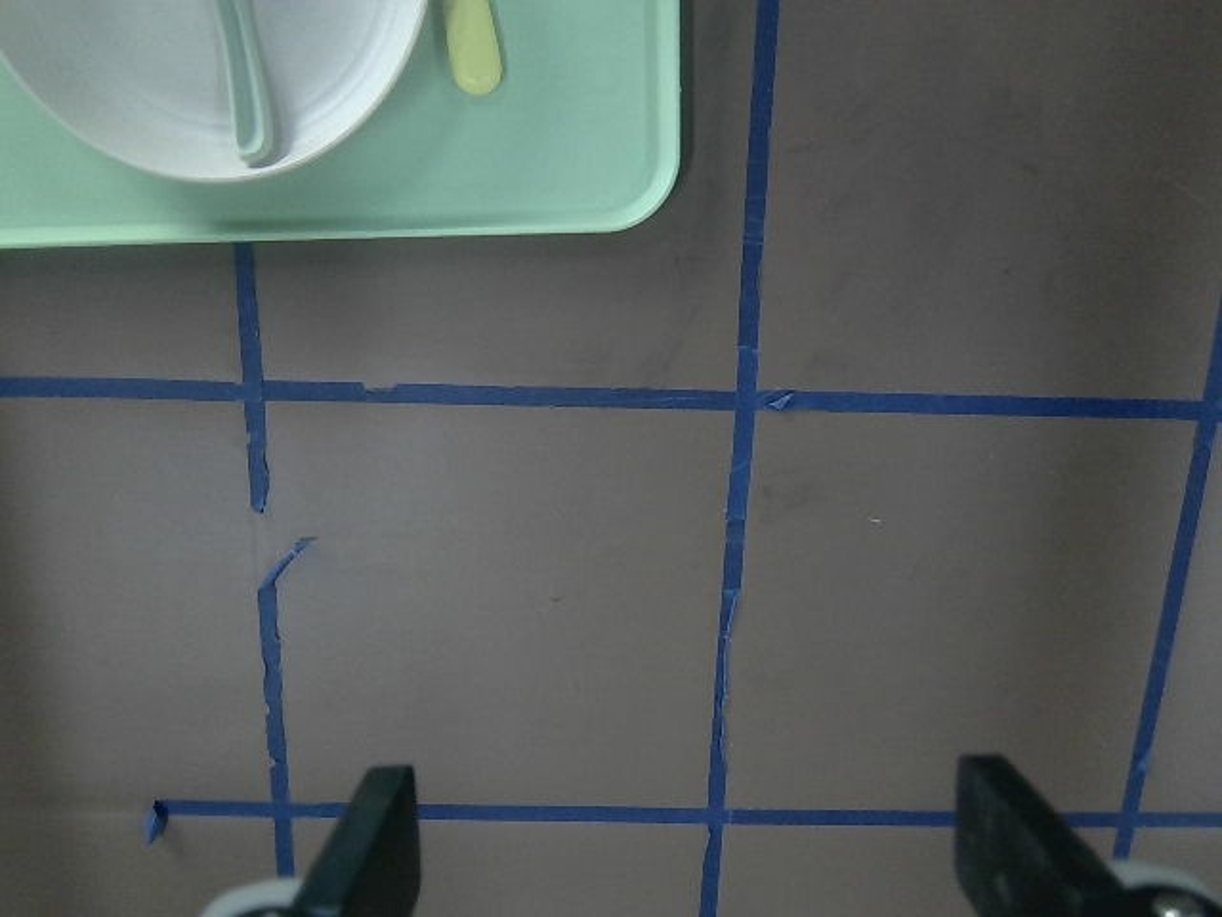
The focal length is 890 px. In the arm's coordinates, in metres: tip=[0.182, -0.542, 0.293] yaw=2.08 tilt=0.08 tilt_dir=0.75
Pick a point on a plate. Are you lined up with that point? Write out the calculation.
Plate: at (134, 75)
Spot straight below the gripper: (631, 472)
Offset right in the picture ≈ -0.220 m
Offset up in the picture ≈ 0.190 m
Picture right, in the arm's axes = (cos(yaw), sin(yaw)) = (cos(2.08), sin(2.08)) = (-0.487, 0.873)
Picture up, in the arm's axes = (-sin(yaw), cos(yaw)) = (-0.873, -0.487)
Move = offset right × picture right + offset up × picture up = -0.220 × (-0.487, 0.873) + 0.190 × (-0.873, -0.487) = (-0.059, -0.285) m
New position = tip + move = (0.182, -0.542) + (-0.059, -0.285) = (0.123, -0.827) m
Distance to move = √((-0.059)² + (-0.285)²) = 0.291 m
Lined up (within 0.02 m)? 0.291 ≥ 0.02, so no
